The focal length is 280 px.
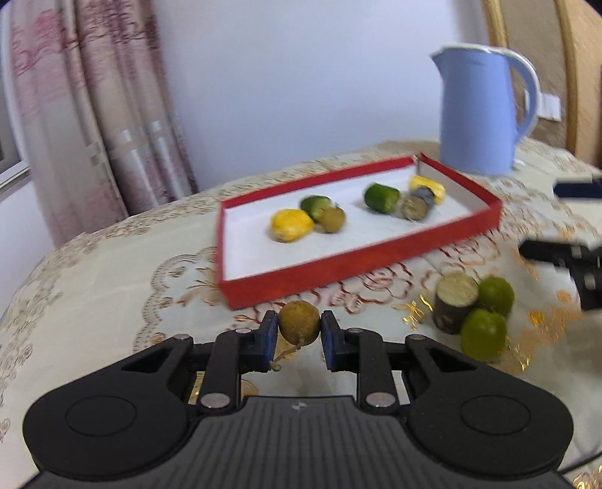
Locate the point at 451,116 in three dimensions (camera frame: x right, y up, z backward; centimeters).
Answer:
(26.2, 23.2, -39.5)

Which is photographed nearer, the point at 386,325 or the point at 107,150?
the point at 386,325

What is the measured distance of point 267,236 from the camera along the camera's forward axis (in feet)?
1.10

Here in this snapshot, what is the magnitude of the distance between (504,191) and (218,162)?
3.632ft

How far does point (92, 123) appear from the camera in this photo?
577 mm

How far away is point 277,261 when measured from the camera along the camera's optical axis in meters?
0.29

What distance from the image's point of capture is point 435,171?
37.2 cm

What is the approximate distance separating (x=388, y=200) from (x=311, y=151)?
2.792ft

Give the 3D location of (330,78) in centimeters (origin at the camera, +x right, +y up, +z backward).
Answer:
(11.7, 63.7, -90.4)

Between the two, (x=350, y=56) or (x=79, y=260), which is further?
(x=350, y=56)

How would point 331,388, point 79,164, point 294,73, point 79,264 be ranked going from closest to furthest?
point 331,388, point 79,264, point 79,164, point 294,73

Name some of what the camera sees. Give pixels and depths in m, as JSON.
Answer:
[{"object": "brown longan", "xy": [299, 322], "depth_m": 0.125}, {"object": "dark stub", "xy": [453, 303], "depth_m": 0.167}, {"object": "red tray", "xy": [361, 263], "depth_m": 0.245}]

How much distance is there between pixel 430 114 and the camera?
0.91 m

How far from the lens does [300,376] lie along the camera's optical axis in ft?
0.59

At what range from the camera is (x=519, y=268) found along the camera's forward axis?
215mm

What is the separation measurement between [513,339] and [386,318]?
10.6cm

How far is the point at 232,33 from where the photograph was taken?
837 millimetres

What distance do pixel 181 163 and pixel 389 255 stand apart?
1.04 meters
